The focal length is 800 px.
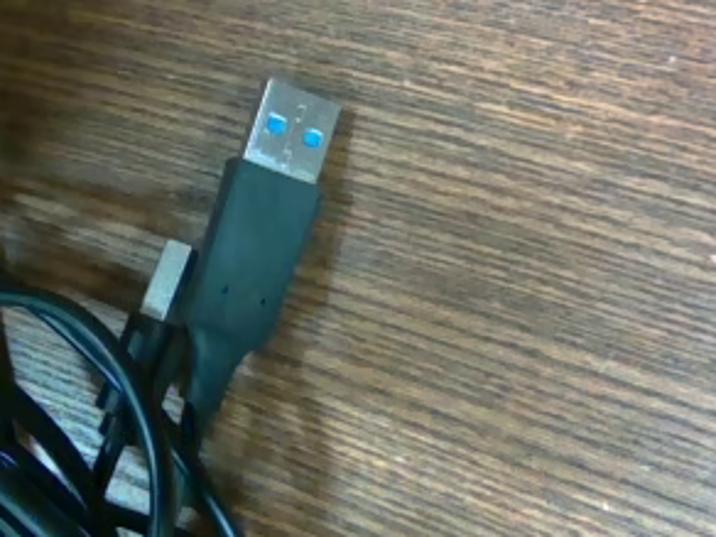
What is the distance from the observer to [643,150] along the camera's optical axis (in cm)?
11.9

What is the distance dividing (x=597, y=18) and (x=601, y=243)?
31mm

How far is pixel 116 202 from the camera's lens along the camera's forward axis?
0.131 metres

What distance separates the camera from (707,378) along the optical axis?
0.120m

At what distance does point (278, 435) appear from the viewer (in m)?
0.130

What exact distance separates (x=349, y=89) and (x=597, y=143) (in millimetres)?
35

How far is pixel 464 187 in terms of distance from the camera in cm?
12.3

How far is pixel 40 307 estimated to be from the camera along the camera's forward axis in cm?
11.8

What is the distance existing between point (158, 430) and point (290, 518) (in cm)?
3.1

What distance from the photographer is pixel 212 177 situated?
12.8cm

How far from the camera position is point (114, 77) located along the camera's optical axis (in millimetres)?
129

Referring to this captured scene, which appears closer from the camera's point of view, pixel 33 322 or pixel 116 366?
pixel 116 366

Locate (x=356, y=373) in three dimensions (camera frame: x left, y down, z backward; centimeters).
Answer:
(0.1, 1.7, -12.7)

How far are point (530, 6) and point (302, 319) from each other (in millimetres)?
55

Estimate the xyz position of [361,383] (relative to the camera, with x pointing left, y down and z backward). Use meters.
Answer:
(0.000, 0.018, -0.127)

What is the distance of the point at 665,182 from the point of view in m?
0.119

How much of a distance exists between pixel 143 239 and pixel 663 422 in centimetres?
8.3

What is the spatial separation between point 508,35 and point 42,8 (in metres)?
0.075

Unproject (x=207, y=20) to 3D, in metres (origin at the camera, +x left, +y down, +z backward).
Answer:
(0.024, -0.039, -0.126)
